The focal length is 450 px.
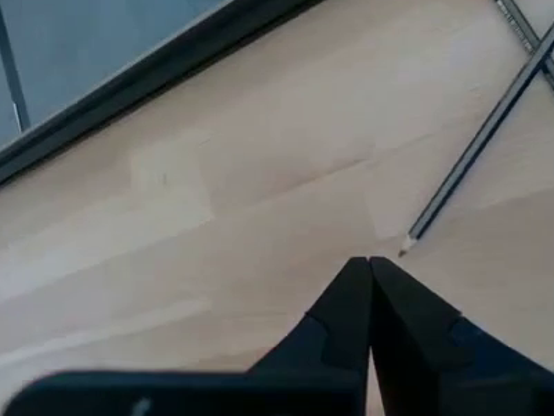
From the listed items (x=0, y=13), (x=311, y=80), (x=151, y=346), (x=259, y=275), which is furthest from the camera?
(x=0, y=13)

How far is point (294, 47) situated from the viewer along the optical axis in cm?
27.6

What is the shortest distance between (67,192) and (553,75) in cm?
37.4

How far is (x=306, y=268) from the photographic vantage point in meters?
0.28

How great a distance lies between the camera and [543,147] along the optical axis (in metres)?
0.21

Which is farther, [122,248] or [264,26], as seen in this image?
[122,248]

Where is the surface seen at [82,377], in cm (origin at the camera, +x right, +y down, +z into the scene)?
(-1.5, 1.3, 3.6)

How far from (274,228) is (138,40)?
1.32 m

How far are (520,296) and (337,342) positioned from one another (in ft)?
0.64

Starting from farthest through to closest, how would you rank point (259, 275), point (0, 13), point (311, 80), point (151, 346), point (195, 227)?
point (0, 13) → point (151, 346) → point (195, 227) → point (259, 275) → point (311, 80)

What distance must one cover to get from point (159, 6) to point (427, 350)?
4.934 ft

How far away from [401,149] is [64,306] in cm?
32.8

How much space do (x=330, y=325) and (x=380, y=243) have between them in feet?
0.64

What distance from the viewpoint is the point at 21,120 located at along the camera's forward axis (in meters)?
1.76

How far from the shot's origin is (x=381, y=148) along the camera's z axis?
251 millimetres

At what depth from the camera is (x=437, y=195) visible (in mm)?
233

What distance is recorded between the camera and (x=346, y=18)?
25.6 cm

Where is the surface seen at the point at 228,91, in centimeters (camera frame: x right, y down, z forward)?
(-3.2, -7.8, 30.5)

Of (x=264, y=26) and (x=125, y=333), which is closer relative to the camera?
(x=264, y=26)

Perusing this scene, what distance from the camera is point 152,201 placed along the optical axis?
34.9 cm

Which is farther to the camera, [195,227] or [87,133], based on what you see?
[87,133]

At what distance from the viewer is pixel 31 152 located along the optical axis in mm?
405

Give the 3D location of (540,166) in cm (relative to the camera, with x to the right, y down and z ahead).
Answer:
(13.2, -2.1, 20.8)
